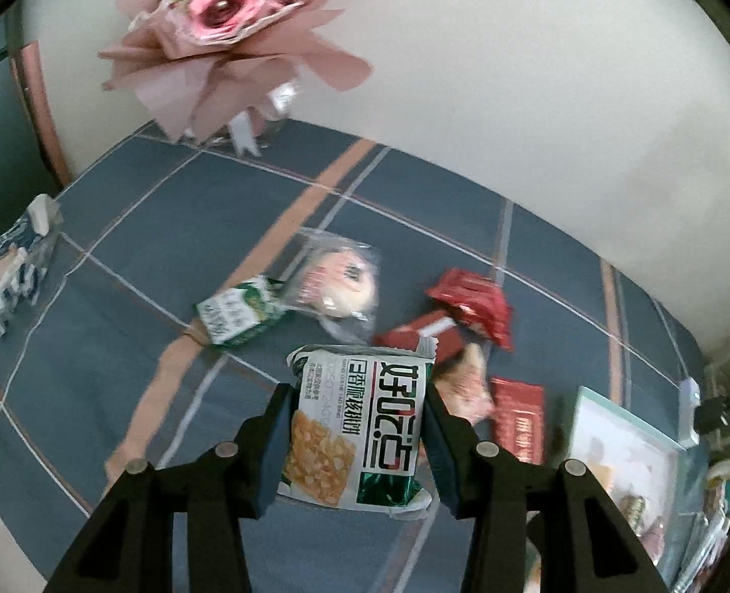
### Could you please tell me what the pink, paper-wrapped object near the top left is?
A bouquet of flowers

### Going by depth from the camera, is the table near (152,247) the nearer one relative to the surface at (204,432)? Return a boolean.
false

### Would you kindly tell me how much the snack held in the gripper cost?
I can't tell from the photo

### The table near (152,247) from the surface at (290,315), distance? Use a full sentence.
A straight line from the table near (152,247) to the surface at (290,315) would be 0.175 m long.

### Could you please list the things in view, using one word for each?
Snacks, bouquet, tablecloth, gripper, tray, wall

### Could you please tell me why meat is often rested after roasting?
To help it keep its juices

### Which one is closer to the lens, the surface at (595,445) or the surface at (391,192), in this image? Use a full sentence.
Of the surface at (595,445) and the surface at (391,192), the lower depth value goes to the surface at (595,445).

